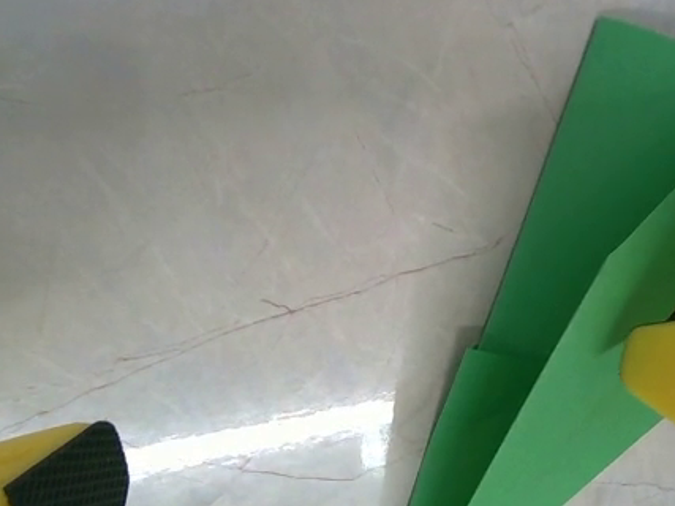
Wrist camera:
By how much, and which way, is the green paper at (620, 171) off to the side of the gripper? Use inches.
2.3 inches right
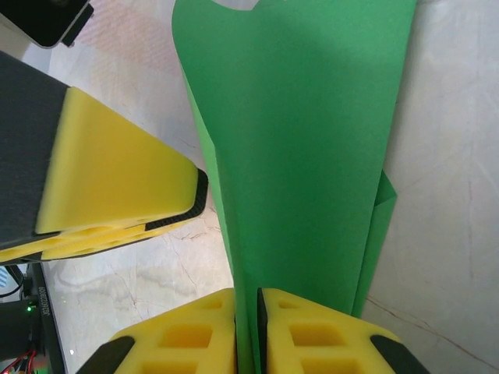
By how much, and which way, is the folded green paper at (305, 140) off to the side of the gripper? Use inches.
0.7 inches right
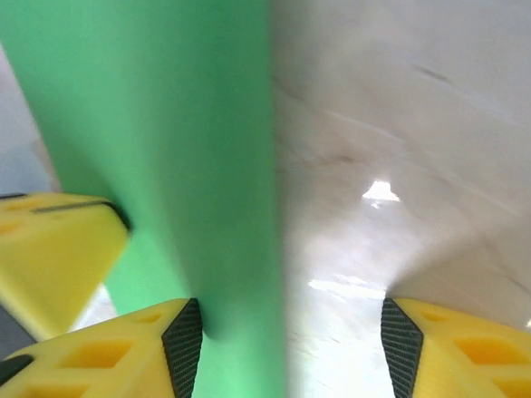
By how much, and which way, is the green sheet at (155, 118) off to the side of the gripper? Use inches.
1.4 inches left
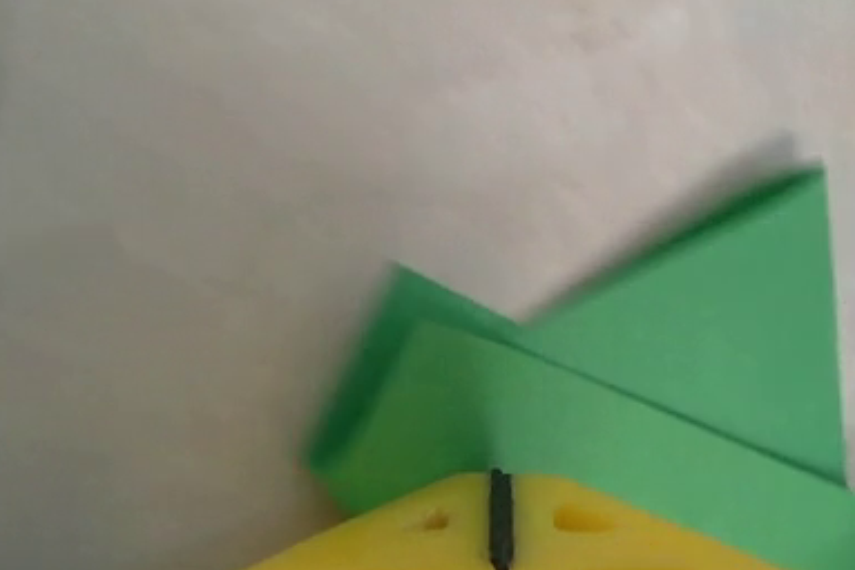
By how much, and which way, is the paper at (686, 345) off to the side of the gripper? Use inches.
0.9 inches right
